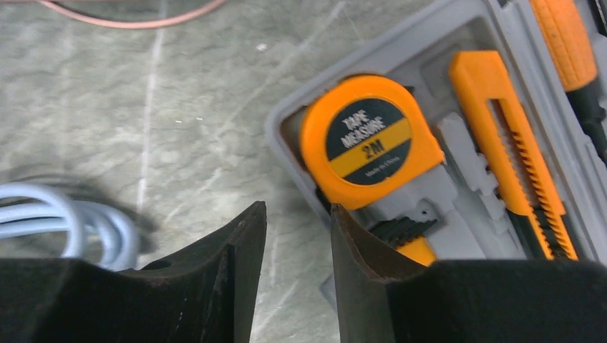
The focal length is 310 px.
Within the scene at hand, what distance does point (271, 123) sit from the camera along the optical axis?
0.470 ft

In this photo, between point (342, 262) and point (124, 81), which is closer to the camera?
point (342, 262)

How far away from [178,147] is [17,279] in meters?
0.137

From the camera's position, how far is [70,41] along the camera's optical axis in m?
0.146

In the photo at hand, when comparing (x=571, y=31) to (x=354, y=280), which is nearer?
(x=354, y=280)

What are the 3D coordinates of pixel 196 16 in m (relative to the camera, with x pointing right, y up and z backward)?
(-0.054, 0.074, -0.149)

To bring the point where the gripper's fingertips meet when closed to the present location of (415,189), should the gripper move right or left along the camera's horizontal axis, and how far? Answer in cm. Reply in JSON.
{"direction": "right", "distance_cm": 6.0}

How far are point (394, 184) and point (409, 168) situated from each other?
0.010 m

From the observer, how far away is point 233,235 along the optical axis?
9.9 centimetres

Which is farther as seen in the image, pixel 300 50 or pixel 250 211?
pixel 300 50

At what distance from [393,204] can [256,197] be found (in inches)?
2.88

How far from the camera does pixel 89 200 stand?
6.44 inches

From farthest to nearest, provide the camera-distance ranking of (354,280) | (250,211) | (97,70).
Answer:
1. (97,70)
2. (250,211)
3. (354,280)

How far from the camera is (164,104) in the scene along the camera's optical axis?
0.514 feet

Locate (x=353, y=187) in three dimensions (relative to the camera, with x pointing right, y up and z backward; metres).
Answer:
(0.021, -0.008, -0.146)

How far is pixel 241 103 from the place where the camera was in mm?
160

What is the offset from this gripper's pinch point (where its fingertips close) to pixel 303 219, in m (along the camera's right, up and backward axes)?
(0.002, -0.009, -0.028)

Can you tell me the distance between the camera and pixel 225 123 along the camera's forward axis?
0.161 meters

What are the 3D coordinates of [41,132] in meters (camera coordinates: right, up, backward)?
(-0.134, 0.019, -0.154)

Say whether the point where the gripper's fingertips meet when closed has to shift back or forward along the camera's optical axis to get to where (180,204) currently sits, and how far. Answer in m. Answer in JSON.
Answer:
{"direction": "forward", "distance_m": 0.019}

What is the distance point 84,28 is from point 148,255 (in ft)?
0.393

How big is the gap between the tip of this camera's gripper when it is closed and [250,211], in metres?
0.028

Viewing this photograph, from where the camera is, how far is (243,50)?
15.4cm

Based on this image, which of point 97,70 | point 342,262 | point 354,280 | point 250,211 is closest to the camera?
point 354,280

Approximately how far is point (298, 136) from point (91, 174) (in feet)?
0.363

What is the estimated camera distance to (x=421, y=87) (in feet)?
0.521

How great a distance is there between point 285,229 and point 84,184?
109 millimetres
